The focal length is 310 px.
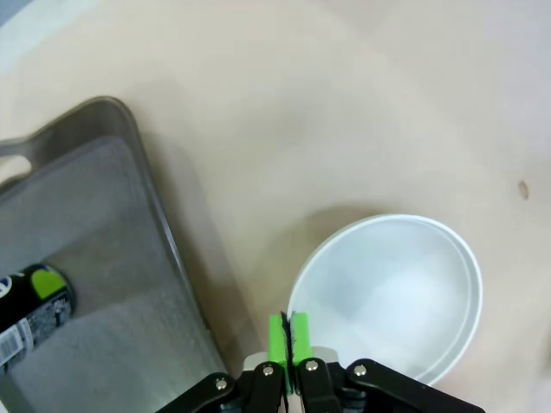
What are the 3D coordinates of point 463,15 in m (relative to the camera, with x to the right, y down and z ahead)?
(0.136, -0.139, 0.168)

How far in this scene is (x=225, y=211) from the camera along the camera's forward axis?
0.600 ft

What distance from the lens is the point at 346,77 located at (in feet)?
0.588

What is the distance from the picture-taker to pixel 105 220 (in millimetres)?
166

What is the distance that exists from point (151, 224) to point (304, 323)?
0.105 m

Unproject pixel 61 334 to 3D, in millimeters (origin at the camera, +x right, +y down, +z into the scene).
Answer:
(-150, 89, 171)

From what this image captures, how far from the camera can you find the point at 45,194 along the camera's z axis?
0.161m

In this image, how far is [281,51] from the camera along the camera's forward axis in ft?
0.566

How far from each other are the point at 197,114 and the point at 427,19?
0.165 metres

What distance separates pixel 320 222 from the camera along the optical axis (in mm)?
190

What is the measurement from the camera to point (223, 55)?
0.169 meters

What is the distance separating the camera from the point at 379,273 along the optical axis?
157 millimetres

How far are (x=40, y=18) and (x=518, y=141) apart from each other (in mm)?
372

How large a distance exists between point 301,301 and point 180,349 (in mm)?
92

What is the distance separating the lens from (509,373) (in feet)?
0.732

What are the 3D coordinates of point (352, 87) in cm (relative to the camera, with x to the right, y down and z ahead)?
(4.7, -7.4, 18.1)

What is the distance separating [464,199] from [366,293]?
0.341 feet

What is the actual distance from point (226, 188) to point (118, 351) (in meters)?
0.133
